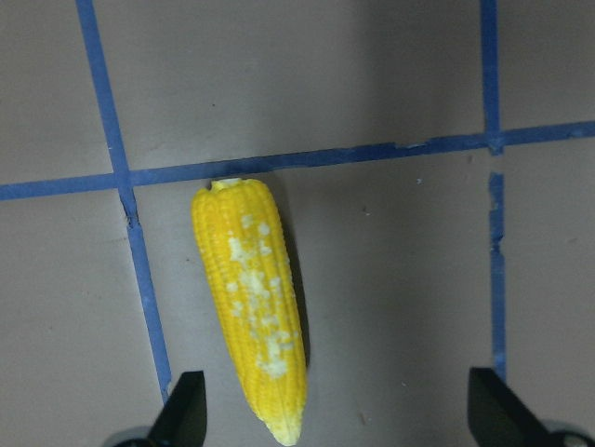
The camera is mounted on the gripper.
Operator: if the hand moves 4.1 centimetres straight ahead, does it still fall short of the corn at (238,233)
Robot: Yes.
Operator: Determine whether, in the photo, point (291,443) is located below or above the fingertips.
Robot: Below.
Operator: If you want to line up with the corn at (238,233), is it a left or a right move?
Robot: Left.
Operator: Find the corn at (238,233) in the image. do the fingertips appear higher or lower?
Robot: Lower.
